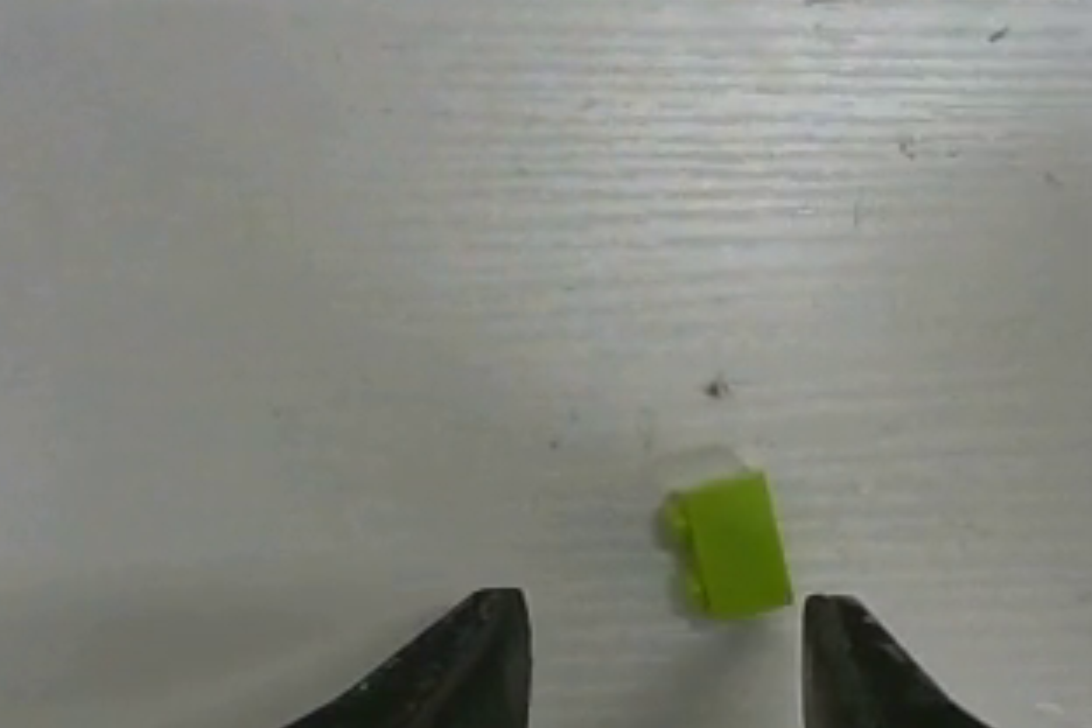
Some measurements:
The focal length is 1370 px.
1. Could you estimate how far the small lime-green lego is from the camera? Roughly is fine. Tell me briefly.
Estimated at 16cm.
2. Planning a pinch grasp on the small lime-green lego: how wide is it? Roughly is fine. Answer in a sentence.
My estimate is 1cm.
